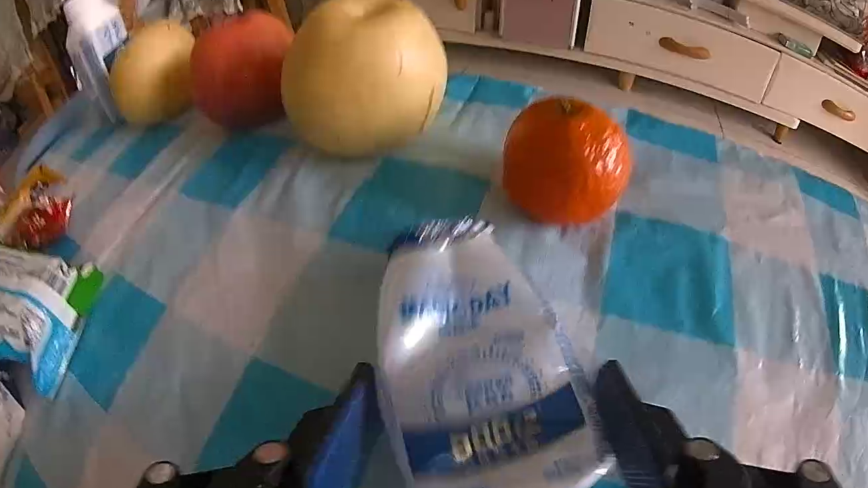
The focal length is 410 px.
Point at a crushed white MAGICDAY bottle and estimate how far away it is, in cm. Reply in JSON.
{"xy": [483, 391], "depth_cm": 10.1}
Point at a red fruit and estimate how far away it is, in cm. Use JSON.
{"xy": [239, 57], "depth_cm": 17.2}
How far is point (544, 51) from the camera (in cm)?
104.2
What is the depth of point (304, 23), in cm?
15.0
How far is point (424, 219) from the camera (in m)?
0.165
